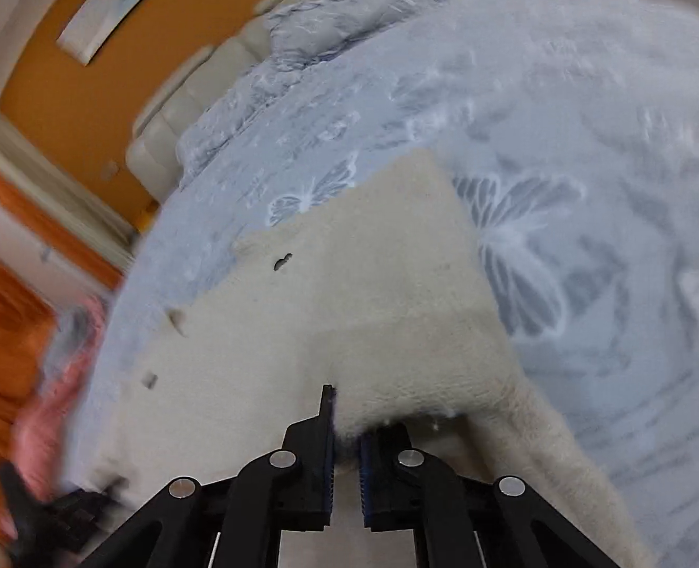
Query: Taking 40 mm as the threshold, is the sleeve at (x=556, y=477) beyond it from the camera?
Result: Yes.
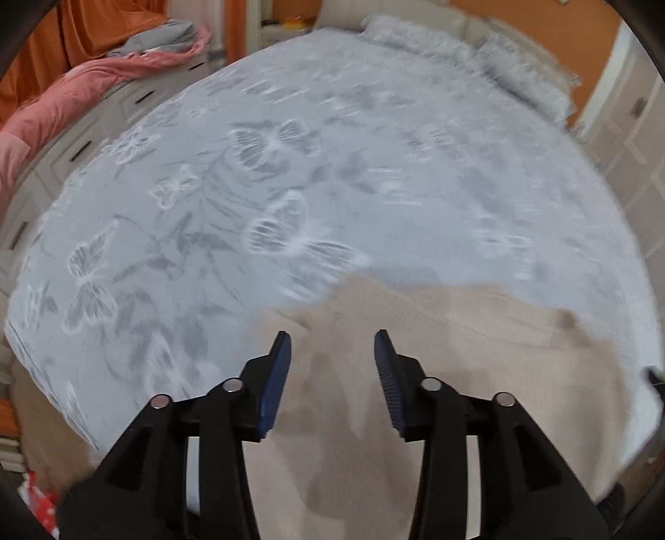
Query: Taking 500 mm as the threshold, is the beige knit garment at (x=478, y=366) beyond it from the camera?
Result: No.
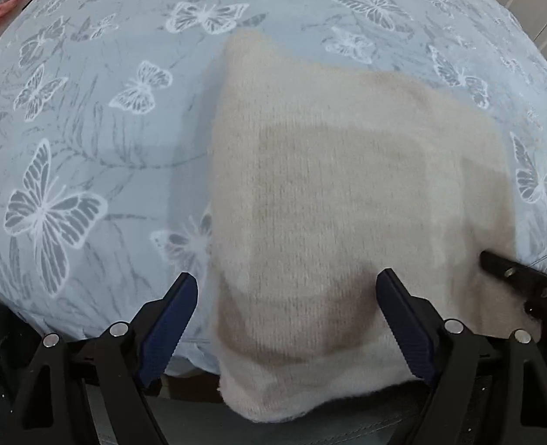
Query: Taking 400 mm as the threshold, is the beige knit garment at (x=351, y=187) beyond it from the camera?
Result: No.
